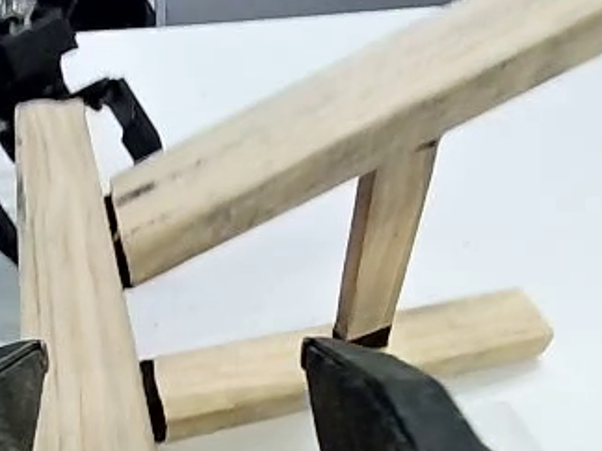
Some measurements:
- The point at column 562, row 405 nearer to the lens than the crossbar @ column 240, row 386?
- no
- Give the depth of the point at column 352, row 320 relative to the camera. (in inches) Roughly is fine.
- The point at column 352, row 320 sits about 10 inches away.
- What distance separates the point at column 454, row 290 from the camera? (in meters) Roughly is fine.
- Roughly 0.36 meters from the viewpoint.
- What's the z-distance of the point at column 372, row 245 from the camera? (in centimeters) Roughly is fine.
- Looks like 21 centimeters.
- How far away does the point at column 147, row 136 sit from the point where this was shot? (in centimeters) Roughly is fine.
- It's roughly 34 centimeters from the lens.
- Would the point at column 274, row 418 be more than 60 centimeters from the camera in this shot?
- no
